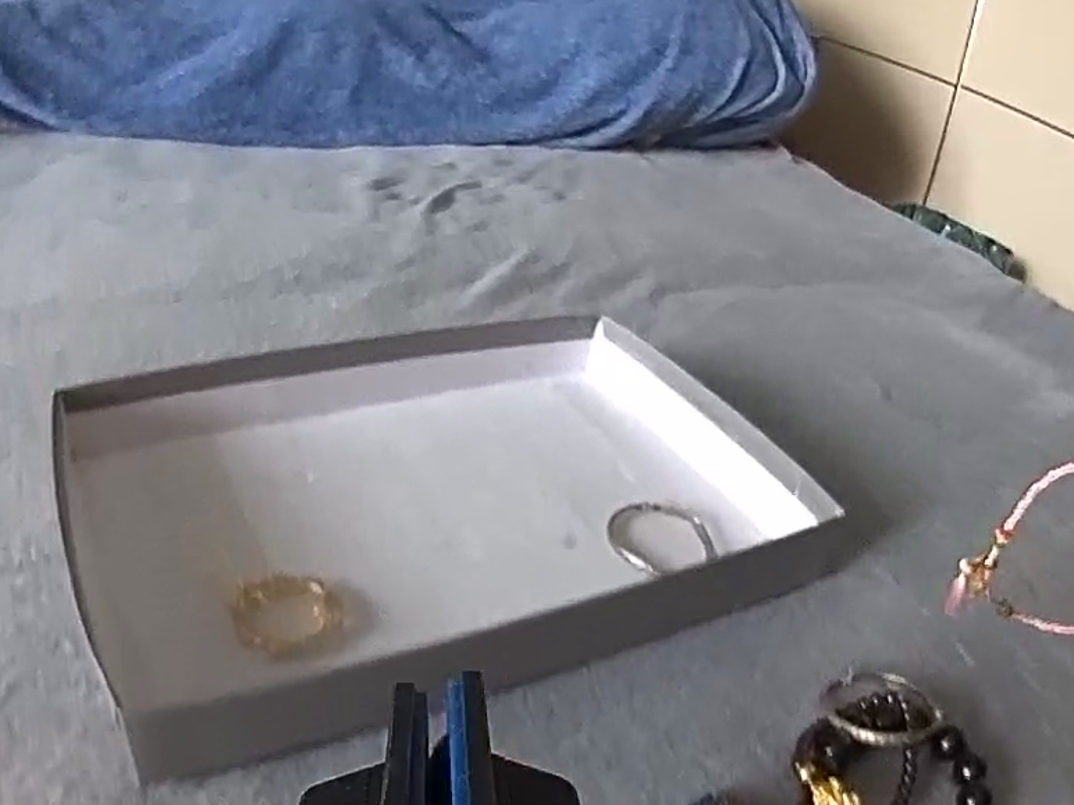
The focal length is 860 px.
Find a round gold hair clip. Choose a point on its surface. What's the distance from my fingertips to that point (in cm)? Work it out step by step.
Where the fingertips would meet: pixel (439, 721), depth ≈ 13.1 cm
Round gold hair clip: pixel (283, 618), depth ≈ 29.7 cm
Forward = object depth - fingertip depth = 29.7 - 13.1 = 16.6 cm
Right of the fingertips ≈ -5.6 cm
Down from the fingertips ≈ 0.8 cm
Distance = sqrt(forward^2 + right^2 + down^2) = sqrt(16.6^2 + (-5.6)^2 + 0.8^2) = 17.5 cm
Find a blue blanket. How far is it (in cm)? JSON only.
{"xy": [491, 9], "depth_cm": 99.5}
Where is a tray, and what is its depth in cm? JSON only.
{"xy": [452, 478], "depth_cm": 38.3}
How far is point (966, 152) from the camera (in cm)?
132.6
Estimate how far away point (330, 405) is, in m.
0.412
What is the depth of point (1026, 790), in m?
0.259
